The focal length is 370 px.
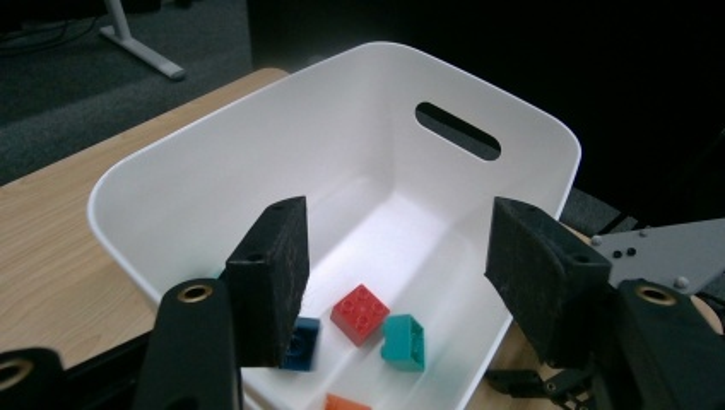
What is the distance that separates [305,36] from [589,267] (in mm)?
1351

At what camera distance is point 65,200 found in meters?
0.32

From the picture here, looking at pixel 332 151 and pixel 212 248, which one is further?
pixel 332 151

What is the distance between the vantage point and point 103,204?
160 millimetres

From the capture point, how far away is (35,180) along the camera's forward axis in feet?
1.08

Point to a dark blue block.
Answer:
[300, 344]

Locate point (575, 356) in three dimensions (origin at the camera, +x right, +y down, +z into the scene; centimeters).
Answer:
(4.3, 3.0, 7.5)

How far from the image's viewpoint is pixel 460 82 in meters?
0.29

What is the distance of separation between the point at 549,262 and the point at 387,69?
267mm

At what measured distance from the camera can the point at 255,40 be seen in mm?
1330

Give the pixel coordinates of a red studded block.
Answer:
(359, 313)

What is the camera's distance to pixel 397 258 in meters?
0.34

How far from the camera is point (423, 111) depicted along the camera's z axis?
4.235 ft

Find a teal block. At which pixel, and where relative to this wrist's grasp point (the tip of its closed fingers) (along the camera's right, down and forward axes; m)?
(404, 340), offset (0.019, 0.085, 0.141)

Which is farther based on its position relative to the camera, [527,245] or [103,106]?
[103,106]

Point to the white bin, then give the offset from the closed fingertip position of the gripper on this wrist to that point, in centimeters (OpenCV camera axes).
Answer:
[171, 183], offset (-11.3, -1.9, 8.6)

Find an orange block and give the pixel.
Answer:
(346, 402)

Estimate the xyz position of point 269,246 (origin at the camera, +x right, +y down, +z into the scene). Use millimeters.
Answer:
(-19, 8, 75)

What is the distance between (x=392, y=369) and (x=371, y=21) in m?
1.12

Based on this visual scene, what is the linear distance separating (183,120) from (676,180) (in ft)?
3.92

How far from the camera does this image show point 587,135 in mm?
1120
